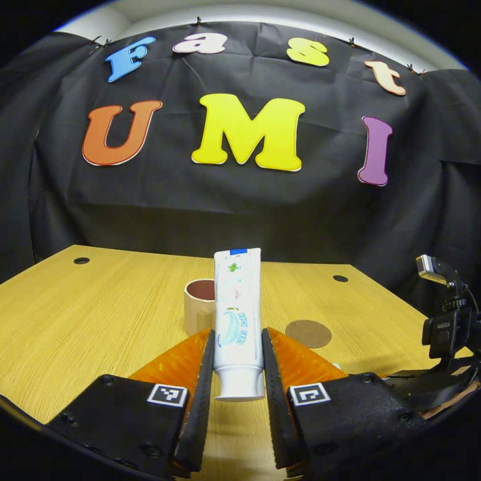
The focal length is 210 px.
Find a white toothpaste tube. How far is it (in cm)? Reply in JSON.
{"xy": [237, 313], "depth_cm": 13.8}
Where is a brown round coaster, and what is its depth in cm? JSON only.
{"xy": [308, 333], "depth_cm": 34.6}
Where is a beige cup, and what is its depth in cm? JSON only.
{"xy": [200, 306], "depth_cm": 27.7}
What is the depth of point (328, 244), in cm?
68.9
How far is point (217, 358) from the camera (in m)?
0.113
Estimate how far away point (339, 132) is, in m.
0.574
